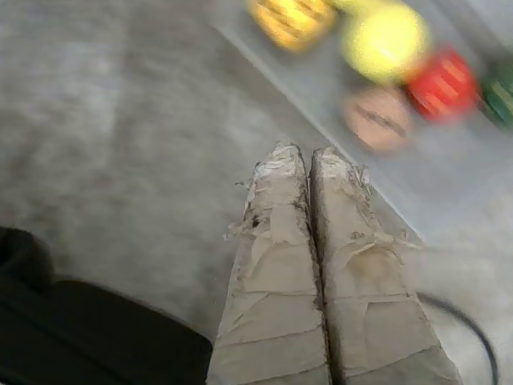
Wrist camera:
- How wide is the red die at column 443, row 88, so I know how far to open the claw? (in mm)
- 50 millimeters.
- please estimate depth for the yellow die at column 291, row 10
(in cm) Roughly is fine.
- 37 centimeters.
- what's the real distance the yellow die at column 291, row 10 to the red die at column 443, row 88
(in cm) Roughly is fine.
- 14 centimeters.
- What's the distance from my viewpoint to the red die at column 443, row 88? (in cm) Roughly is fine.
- 39 centimeters.
